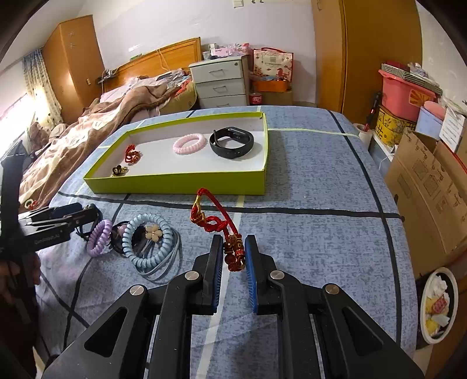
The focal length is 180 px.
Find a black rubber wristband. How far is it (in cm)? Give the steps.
Pixel: (237, 134)
Opposite edges: (211, 147), (253, 137)
Span in pixels = √((253 − 211)² + (147 − 137)²) = 43 px
True span ≈ 5.9 cm
Distance from the camera = focal length × true span ÷ span in pixels = 180 × 5.9 ÷ 43 = 24.7 cm
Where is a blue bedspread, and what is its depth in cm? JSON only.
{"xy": [329, 224], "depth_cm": 14.7}
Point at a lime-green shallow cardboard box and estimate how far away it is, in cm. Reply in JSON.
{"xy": [208, 173], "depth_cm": 17.0}
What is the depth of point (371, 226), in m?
0.14
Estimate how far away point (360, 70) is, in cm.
56.5
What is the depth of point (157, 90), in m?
1.10
